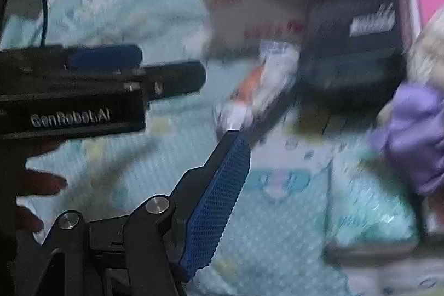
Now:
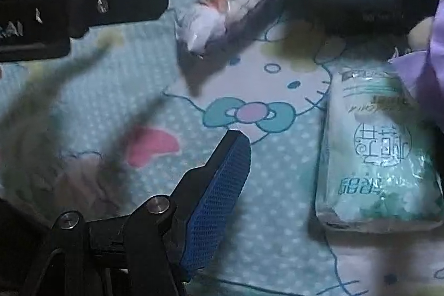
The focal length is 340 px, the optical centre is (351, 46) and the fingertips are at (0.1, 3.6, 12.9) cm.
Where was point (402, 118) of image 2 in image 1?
[382, 172]
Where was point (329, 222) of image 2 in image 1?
[335, 248]
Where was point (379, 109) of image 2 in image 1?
[365, 167]
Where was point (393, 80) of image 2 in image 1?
[372, 147]
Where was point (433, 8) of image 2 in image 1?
[392, 95]
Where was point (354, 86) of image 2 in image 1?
[348, 152]
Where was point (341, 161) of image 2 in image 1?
[339, 205]
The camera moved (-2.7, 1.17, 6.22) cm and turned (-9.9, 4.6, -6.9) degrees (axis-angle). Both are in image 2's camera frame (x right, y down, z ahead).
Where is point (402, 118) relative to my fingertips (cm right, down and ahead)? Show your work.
Match in image 1: (382, 172)
Lens distortion: small
With the camera's turn undone = (382, 172) rotated by (9.9, -4.6, 6.9) degrees = (343, 110)
Shift in x = 343 - 402 = -59 px
Pixels from centre = 343 - 351 = -8 px
Depth = (focal length * move right - pixels from centre * move ahead) / shift = (340 * (-2.7) - (-8) * 6.22) / (-59) = (-918 - (-49.76)) / (-59) = -868.24 / (-59) = 14.7 cm
Right of the camera = (x - centre x) * depth / focal length = (402 - 351) * 14.7 / 340 = 2.2 cm
Down from the camera = (y - centre y) * depth / focal length = (118 - 46) * 14.7 / 340 = 3.1 cm
From the fingertips = (right, down, depth) - fingertips = (2.2, 3.1, 14.7) - (0.1, 3.6, 12.9) = (2.1, -0.5, 1.8) cm
Between the fingers? no
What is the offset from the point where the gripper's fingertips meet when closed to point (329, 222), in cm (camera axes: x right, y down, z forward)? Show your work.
Match in image 1: (335, 248)
Lens distortion: too large to triangulate
Estimated depth ≈ 12.4 cm
Right of the camera ≈ -0.9 cm
Down from the camera ≈ 7.1 cm
From the fingertips = (right, down, depth) - fingertips = (-0.9, 7.1, 12.4) - (0.1, 3.6, 12.9) = (-1.0, 3.5, -0.5) cm
Between the fingers? no
